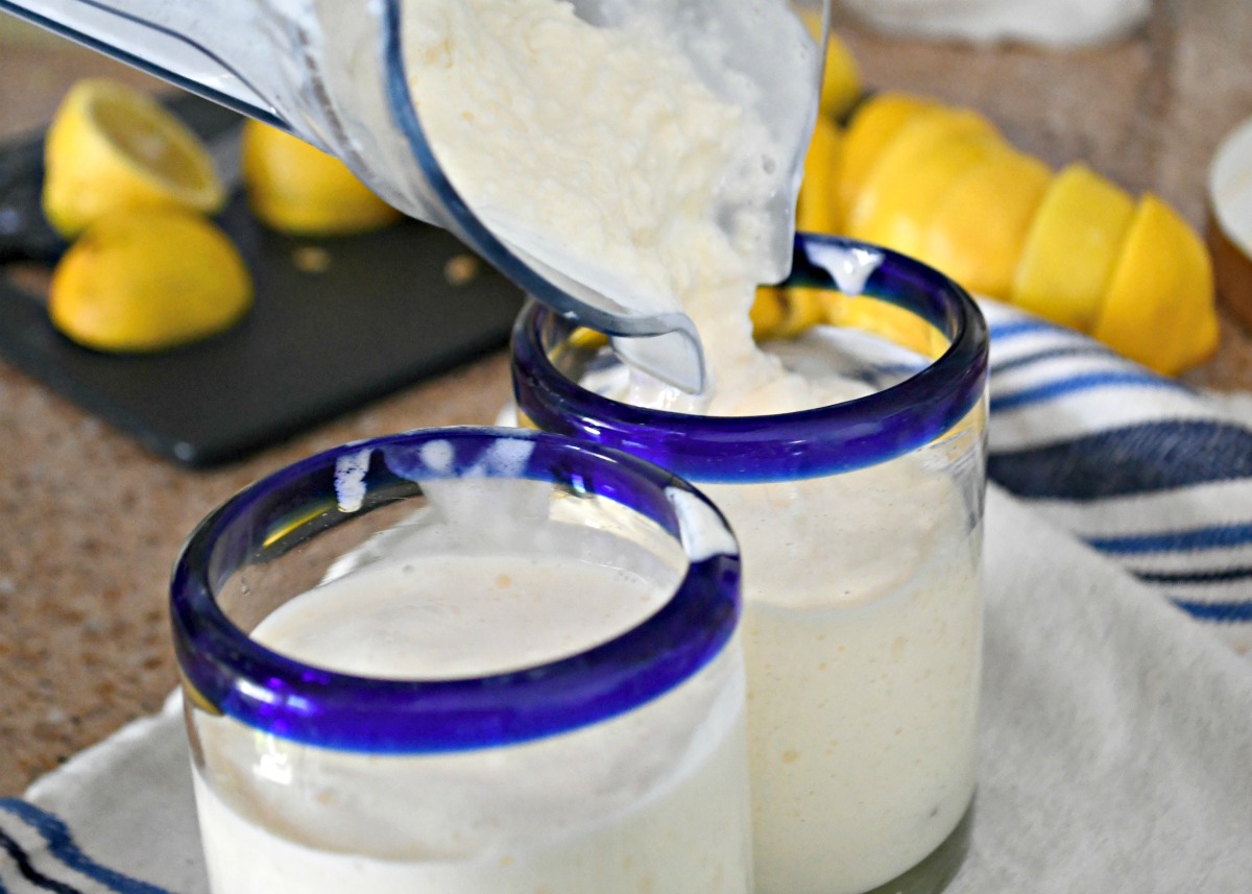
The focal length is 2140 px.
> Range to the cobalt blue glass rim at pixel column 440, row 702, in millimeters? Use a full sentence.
The depth of the cobalt blue glass rim at pixel column 440, row 702 is 337 mm.
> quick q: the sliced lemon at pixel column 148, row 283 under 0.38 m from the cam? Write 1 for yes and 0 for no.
0
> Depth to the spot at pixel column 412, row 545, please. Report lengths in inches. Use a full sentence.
The estimated depth of the spot at pixel column 412, row 545 from the camera is 15.6 in.
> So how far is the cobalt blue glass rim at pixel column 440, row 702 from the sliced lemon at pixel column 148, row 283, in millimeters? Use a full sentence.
Measured in 3D, the distance from the cobalt blue glass rim at pixel column 440, row 702 to the sliced lemon at pixel column 148, row 283 is 374 mm.
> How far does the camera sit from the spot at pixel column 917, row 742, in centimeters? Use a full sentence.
In camera coordinates, the spot at pixel column 917, row 742 has a depth of 41.7 cm.
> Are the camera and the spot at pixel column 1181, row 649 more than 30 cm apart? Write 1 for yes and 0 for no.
1
